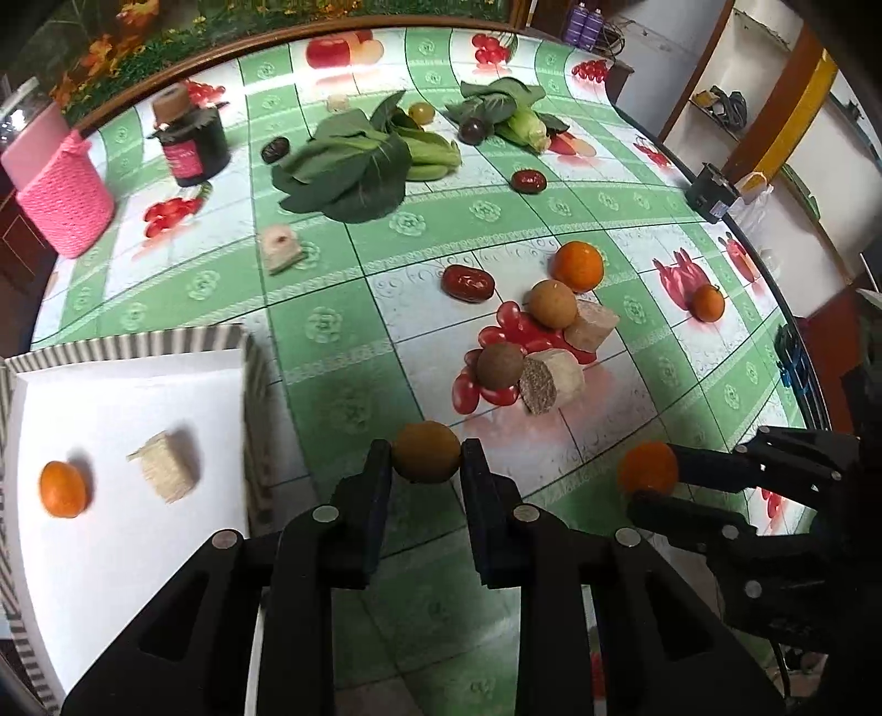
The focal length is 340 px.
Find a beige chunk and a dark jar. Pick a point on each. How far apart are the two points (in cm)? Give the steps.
Beige chunk: at (552, 379), depth ~ 14.4 cm
Dark jar: at (191, 135), depth ~ 17.4 cm
Offset in the image plane ~ 30.2 cm
Depth offset = 17.4 - 14.4 = 3.0 cm
Straight-line distance = sqrt(offset in the image plane**2 + depth offset**2) = sqrt(30.2**2 + 3.0**2) = 30.3 cm
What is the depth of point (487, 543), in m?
0.07
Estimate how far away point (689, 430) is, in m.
0.17
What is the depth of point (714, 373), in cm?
19.4
